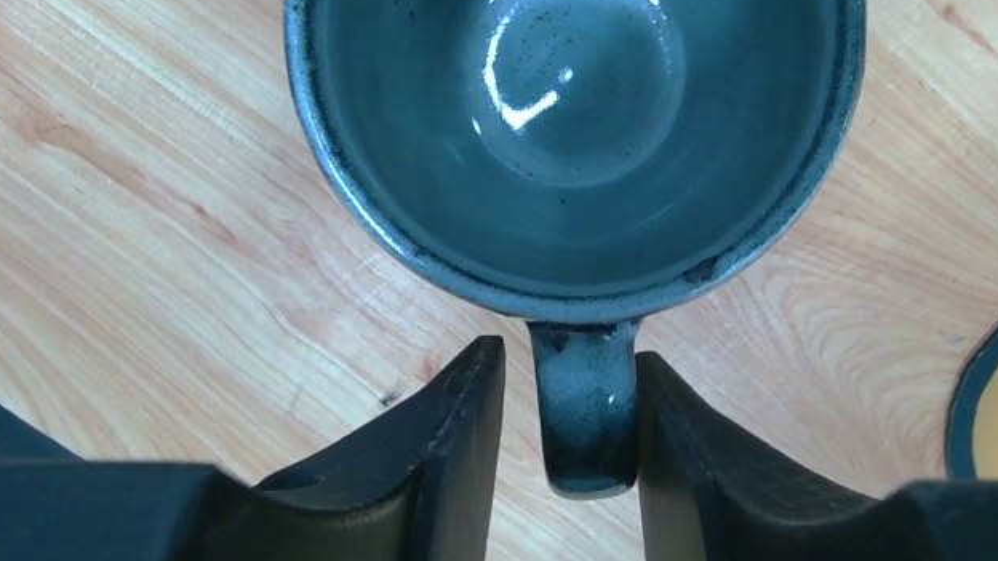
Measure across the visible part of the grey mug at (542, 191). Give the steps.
Physical size: about 7.1 cm
Endpoints: (336, 191), (814, 191)
Size in the image = 814 - 336 = 478 px
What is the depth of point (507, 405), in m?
0.200
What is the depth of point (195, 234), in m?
0.190
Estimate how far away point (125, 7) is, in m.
0.177
